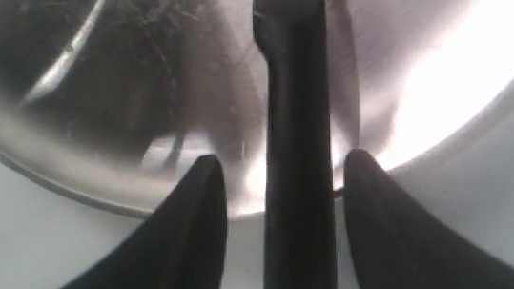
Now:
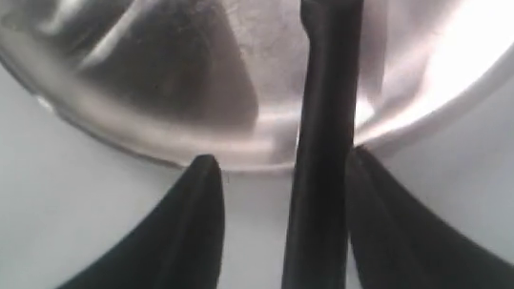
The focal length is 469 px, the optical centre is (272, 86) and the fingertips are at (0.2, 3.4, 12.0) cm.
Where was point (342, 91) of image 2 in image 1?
[312, 131]
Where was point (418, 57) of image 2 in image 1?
[408, 77]
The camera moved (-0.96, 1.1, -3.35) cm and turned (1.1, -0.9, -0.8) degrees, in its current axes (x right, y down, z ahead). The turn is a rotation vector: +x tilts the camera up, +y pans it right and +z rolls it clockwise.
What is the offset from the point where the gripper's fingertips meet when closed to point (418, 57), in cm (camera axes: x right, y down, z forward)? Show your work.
Match in image 1: (408, 77)
Lens distortion: small
Without the rotation = (408, 77) rotated by (-1.1, 0.9, 0.8) degrees = (416, 88)
Disparity in y = 88 − 57 = 31 px
Pixels from centre = 88 − 86 = 2 px
Depth = (focal length × move down − pixels from centre × move ahead) ÷ disparity = (469 × 1.1 − 2 × (-3.35)) ÷ 31 = (515.9 − (-6.7)) ÷ 31 = 522.6 ÷ 31 = 16.9 cm
Right of the camera = (x − centre x) × depth ÷ focal length = (418 − 272) × 16.9 ÷ 469 = 5.3 cm
Down from the camera = (y − centre y) × depth ÷ focal length = (57 − 86) × 16.9 ÷ 469 = -1.0 cm
From the fingertips = (right, down, depth) − fingertips = (5.3, -1.0, 16.9) − (0.2, 3.4, 12.0) = (5.1, -4.4, 4.9) cm
Is that point where the fingertips would close? no
